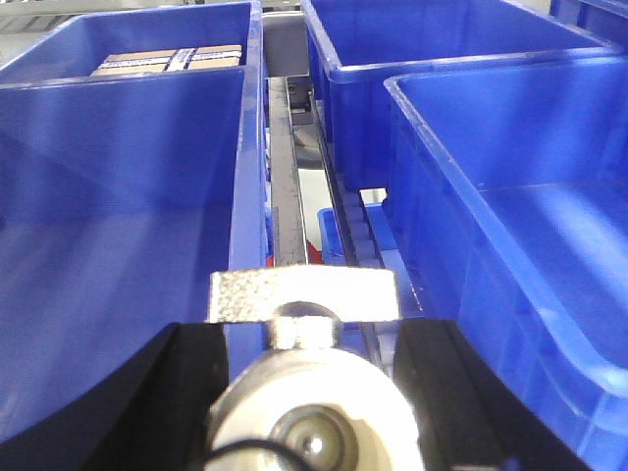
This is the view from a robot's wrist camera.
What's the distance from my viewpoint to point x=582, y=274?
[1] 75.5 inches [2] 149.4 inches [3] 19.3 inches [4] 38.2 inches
3
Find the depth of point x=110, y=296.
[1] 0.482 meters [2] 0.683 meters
1
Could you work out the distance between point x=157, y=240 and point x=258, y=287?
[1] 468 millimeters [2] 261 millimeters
1
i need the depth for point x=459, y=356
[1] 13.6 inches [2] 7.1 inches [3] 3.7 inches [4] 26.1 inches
3
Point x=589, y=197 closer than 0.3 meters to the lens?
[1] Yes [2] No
2
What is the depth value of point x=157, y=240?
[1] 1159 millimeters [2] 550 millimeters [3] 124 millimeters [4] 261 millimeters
2
